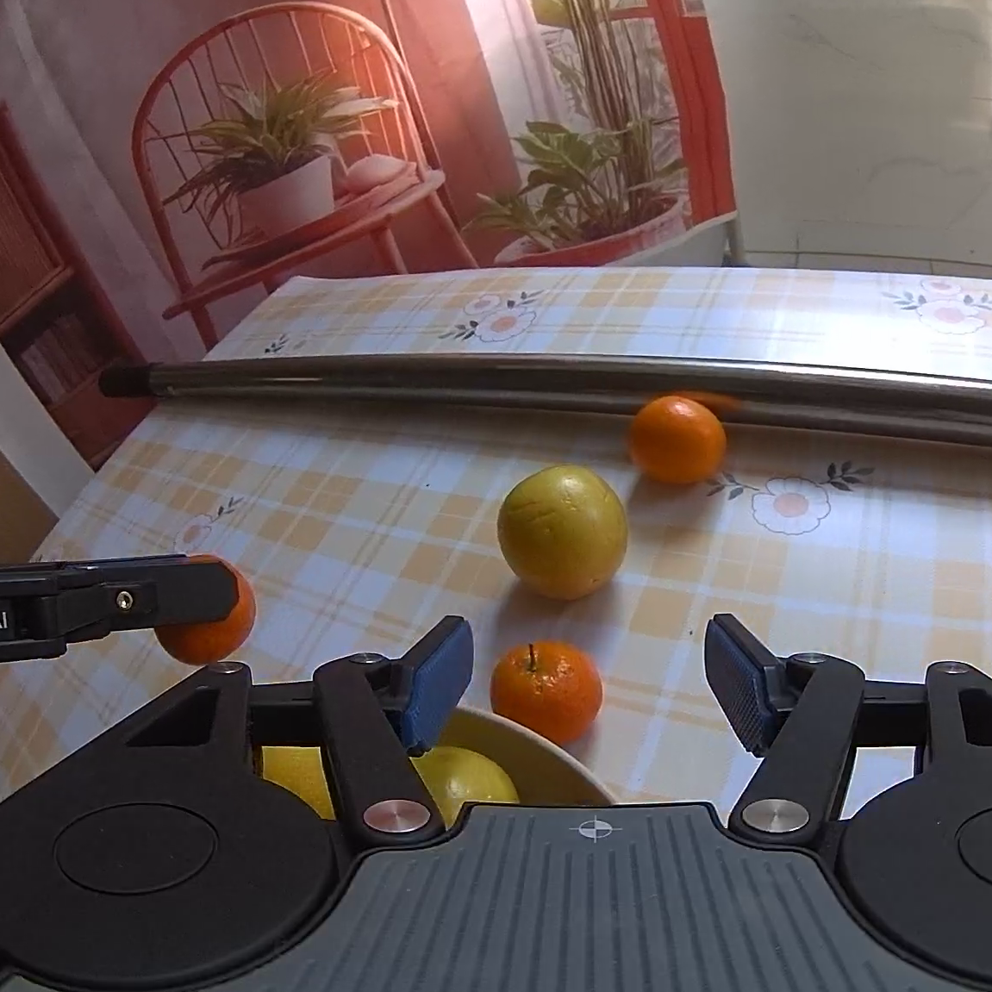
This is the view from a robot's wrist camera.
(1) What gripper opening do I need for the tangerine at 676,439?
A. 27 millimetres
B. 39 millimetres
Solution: B
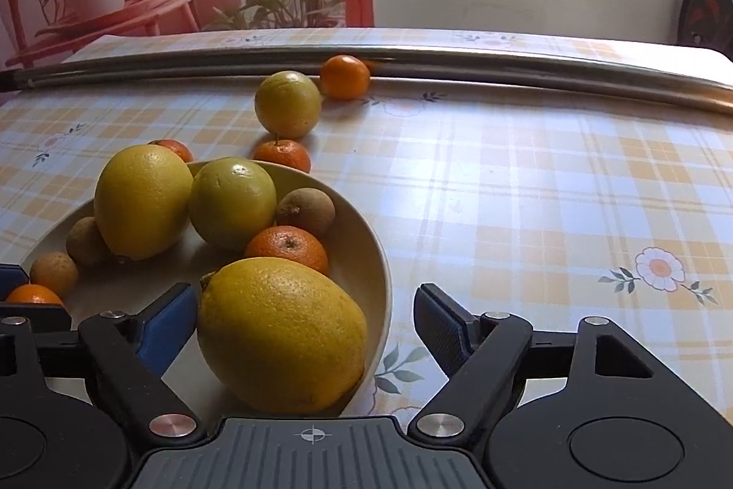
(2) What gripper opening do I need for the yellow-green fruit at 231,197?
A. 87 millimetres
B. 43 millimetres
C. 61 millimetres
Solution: B
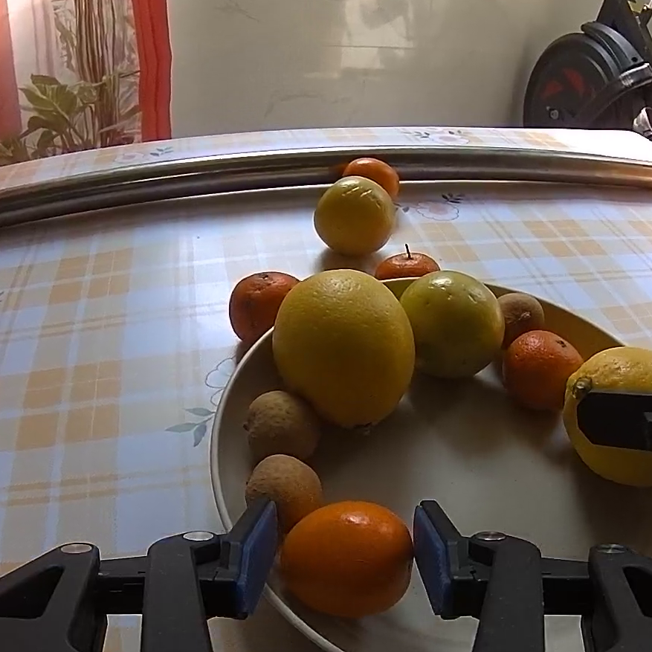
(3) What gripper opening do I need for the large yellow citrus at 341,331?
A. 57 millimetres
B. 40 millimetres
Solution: A
